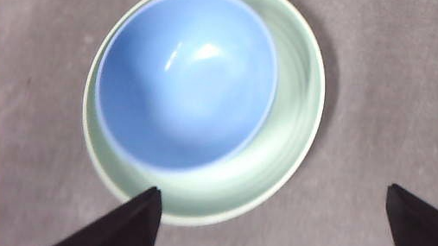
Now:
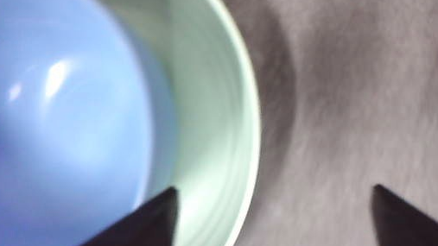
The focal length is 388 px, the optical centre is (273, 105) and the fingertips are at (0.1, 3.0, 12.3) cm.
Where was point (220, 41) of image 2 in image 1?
[296, 47]
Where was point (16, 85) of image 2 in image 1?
[174, 53]
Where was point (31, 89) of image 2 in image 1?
[178, 59]
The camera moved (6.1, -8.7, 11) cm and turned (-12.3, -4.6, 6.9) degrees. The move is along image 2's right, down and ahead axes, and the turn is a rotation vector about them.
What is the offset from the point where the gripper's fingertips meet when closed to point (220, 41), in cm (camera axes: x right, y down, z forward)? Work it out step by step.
Same point in image 1: (296, 47)
Lens distortion: small
With the camera's turn undone = (296, 47) rotated by (12.3, 4.6, -6.9) degrees = (317, -48)
Disparity in x = 317 − 220 = 97 px
Pixels from centre = 317 − 273 = 44 px
Depth = (focal length × move right − pixels from centre × move ahead) / disparity = (388 × 6.1 − 44 × 11) / 97 = (2366.8 − 484) / 97 = 1882.8 / 97 = 19.4 cm
Right of the camera = (x − centre x) × depth / focal length = (220 − 273) × 19.4 / 388 = -2.6 cm
Down from the camera = (y − centre y) × depth / focal length = (41 − 105) × 19.4 / 388 = -3.2 cm
From the fingertips = (right, down, depth) − fingertips = (-2.6, -3.2, 19.4) − (0.1, 3.0, 12.3) = (-2.7, -6.2, 7.1) cm
Is that point where the fingertips would close? no
